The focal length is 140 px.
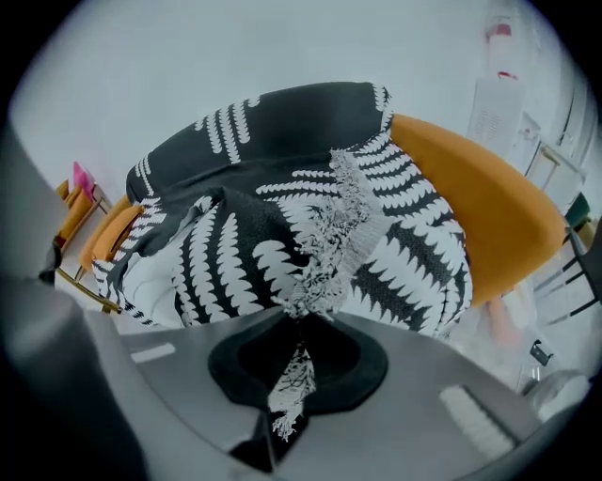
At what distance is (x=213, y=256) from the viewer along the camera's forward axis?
20.2cm

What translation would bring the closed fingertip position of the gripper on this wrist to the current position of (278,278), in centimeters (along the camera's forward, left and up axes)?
(6.2, 2.3, 0.2)

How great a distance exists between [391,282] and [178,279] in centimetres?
33.9

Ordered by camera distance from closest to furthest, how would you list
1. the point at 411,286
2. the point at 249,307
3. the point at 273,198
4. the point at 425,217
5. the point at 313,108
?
the point at 411,286 → the point at 249,307 → the point at 425,217 → the point at 273,198 → the point at 313,108

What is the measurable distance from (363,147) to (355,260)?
1.494 ft

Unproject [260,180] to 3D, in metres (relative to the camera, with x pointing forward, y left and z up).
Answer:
(0.407, 0.131, 0.171)

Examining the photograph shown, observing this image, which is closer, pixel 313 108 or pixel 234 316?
pixel 234 316

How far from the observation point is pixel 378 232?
159 mm

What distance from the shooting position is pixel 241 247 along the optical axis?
0.192m

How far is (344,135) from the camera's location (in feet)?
1.405

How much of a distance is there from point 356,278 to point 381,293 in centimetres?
3.6

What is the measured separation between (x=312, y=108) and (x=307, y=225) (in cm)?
47.5

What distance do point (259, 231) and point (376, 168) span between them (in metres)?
0.360

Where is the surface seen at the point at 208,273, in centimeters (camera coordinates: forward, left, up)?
(19.3, 14.7, -5.7)

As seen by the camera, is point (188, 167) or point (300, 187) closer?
point (300, 187)

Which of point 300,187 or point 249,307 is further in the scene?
point 300,187

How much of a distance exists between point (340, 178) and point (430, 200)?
0.695 feet

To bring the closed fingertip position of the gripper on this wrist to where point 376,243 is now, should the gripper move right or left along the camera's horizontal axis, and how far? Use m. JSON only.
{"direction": "right", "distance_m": 0.094}

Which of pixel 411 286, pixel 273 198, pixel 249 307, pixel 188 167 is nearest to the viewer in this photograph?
pixel 411 286

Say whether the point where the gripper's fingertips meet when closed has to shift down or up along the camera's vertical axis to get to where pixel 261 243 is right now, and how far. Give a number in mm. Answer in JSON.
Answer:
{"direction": "up", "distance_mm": 44}

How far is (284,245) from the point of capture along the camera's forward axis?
0.181m

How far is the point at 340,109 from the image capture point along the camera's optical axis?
384mm

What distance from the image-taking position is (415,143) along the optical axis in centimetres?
28.8

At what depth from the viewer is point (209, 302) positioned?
0.608 feet

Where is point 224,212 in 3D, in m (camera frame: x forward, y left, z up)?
(0.273, 0.165, 0.051)

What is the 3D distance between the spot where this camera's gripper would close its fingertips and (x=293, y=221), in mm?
118

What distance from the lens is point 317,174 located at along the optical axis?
1.216 feet
